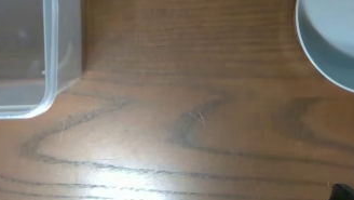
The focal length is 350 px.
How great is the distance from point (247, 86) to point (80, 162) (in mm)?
165

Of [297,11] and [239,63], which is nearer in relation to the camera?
[297,11]

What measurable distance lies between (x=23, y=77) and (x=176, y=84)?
0.453 ft

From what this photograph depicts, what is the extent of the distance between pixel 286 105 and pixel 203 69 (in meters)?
0.077

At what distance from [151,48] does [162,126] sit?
6.9 centimetres

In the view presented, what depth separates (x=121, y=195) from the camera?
1.066 feet

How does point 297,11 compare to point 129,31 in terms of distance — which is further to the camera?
point 129,31

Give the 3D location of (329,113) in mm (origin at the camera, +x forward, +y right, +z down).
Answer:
(306, 128, 10)

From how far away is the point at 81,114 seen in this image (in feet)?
1.027

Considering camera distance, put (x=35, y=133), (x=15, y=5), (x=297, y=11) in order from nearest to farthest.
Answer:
(x=297, y=11) → (x=15, y=5) → (x=35, y=133)

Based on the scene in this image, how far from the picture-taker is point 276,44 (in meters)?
0.297

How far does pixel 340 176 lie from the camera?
0.315 meters

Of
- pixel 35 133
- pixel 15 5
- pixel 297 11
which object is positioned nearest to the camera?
pixel 297 11

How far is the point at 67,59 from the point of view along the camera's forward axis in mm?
283

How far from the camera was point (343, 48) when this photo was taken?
0.295 m

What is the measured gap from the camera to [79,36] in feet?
0.980

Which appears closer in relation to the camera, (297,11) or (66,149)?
(297,11)

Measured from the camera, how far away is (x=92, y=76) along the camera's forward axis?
307 mm

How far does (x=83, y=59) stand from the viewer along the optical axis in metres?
0.305

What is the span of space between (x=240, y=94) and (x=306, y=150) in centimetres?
7.5

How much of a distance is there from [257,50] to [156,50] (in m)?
0.086

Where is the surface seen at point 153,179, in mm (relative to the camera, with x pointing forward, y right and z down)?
(321, -22, 72)

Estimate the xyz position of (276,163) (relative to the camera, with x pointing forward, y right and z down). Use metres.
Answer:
(0.315, 0.086, 0.055)
